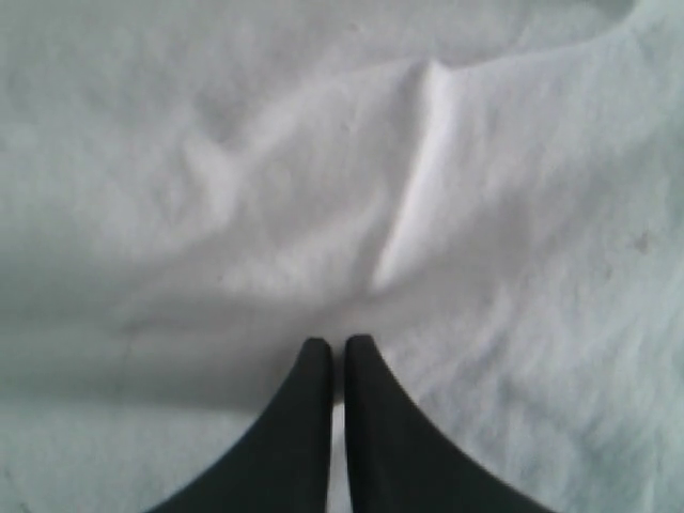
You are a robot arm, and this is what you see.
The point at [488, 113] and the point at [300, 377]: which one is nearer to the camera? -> The point at [300, 377]
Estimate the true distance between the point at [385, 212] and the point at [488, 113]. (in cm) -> ~3.2 centimetres
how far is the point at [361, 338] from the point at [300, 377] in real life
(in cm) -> ~2.3 centimetres
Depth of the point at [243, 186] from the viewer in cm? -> ~12.0 centimetres
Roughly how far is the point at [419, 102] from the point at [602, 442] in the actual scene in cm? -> ~9.6 centimetres
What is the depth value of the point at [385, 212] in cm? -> ~12.2 centimetres
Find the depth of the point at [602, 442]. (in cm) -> ~13.3 centimetres
